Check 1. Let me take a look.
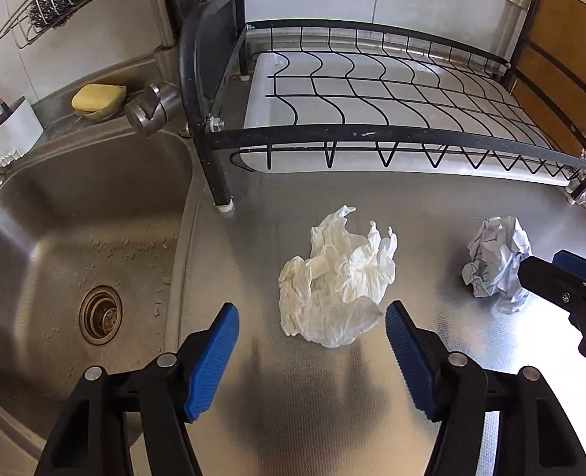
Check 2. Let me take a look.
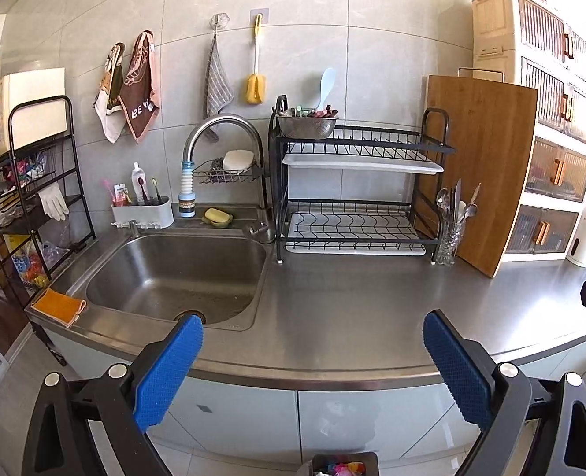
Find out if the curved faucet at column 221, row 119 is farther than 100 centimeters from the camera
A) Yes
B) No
B
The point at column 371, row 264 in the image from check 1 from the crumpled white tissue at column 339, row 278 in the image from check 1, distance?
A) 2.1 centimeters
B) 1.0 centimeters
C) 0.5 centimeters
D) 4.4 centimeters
A
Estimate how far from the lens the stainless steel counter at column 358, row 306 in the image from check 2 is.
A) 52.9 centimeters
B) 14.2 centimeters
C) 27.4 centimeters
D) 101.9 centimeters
A
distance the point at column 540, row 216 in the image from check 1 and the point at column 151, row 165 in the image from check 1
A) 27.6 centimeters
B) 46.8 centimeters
B
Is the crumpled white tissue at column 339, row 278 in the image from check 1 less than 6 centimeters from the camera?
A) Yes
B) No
B
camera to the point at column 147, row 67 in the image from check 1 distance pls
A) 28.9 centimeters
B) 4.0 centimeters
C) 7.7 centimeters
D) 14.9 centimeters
A
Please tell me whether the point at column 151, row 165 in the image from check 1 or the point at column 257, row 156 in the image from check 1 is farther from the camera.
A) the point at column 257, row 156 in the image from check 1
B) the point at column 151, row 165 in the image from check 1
B
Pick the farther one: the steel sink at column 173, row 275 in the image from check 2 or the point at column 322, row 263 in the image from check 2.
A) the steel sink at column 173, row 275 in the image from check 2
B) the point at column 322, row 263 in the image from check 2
A
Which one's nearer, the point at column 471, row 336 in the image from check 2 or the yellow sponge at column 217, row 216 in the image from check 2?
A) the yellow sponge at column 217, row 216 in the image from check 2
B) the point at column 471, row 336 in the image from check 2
B
